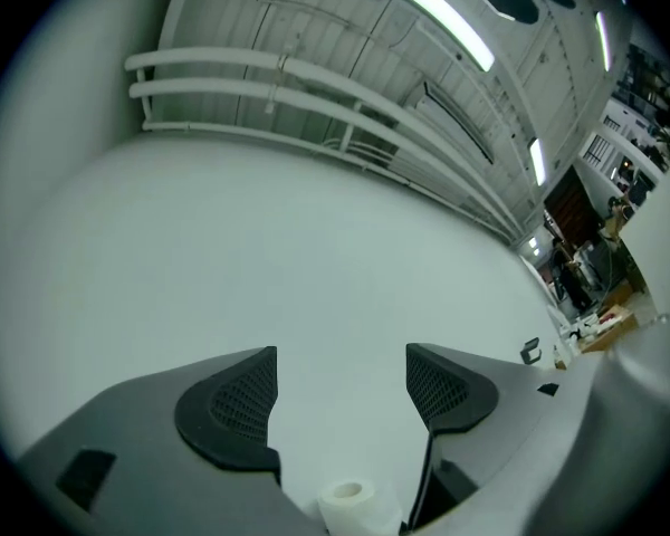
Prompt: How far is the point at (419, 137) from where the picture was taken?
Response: Approximately 93.6 cm.

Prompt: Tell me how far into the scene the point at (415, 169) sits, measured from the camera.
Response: The point at (415, 169) sits about 113.3 cm away.

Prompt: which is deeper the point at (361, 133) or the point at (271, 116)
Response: The point at (361, 133) is deeper.

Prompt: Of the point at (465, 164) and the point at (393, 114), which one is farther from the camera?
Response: The point at (465, 164), I'd say.

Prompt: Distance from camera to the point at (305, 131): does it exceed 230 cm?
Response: No.

